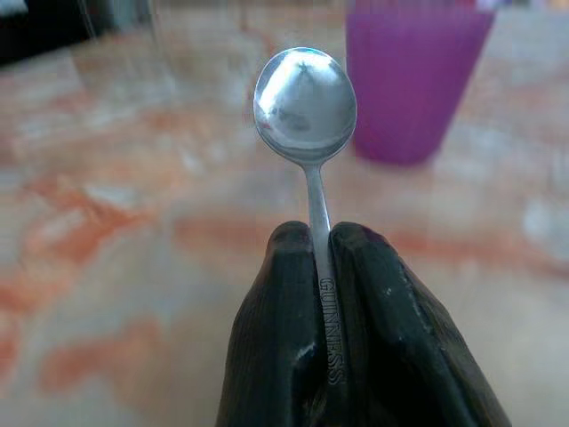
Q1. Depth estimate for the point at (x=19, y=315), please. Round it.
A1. The depth is 13 cm.

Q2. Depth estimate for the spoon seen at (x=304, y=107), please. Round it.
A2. The depth is 14 cm.

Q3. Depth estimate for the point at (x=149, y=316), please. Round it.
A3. The depth is 13 cm.

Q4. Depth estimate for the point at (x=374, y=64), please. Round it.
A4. The depth is 18 cm.

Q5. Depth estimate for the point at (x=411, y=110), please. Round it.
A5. The depth is 18 cm.

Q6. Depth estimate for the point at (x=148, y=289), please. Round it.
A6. The depth is 14 cm.

